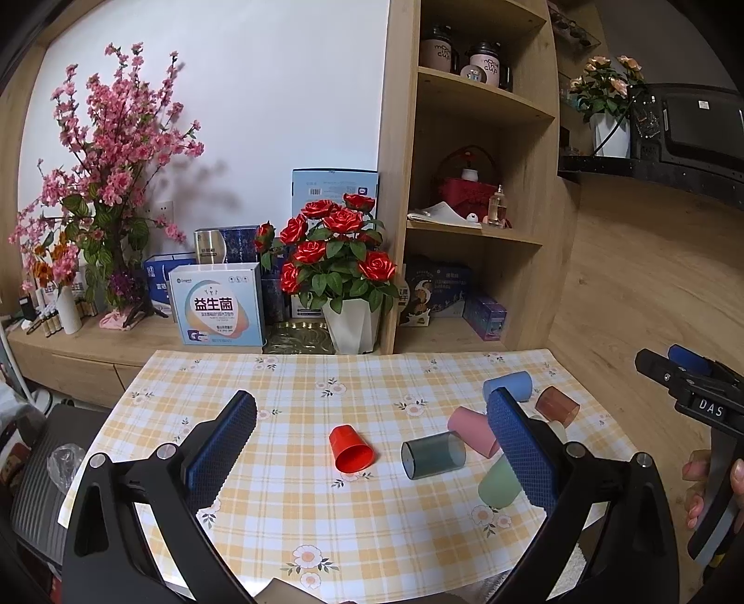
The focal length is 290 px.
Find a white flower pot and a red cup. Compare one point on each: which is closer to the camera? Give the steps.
White flower pot: pixel (352, 330), depth ~ 74.1 cm
Red cup: pixel (352, 454), depth ~ 44.7 cm
Compare the depths: 44.7 < 74.1
Closer to the camera: red cup
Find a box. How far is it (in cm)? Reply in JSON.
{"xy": [218, 303], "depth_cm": 73.2}
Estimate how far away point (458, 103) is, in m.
0.649
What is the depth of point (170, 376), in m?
0.579
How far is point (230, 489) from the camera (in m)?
0.354
